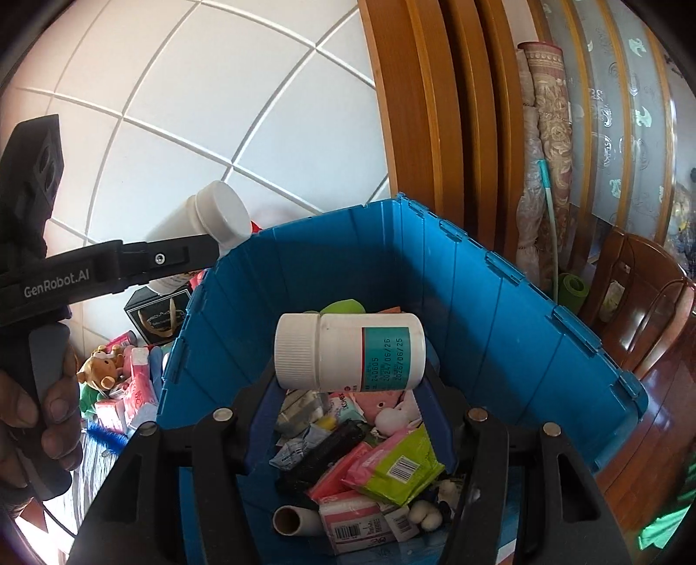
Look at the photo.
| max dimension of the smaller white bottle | 2 inches |
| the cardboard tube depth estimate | 10 inches |
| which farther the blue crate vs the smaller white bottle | The blue crate |
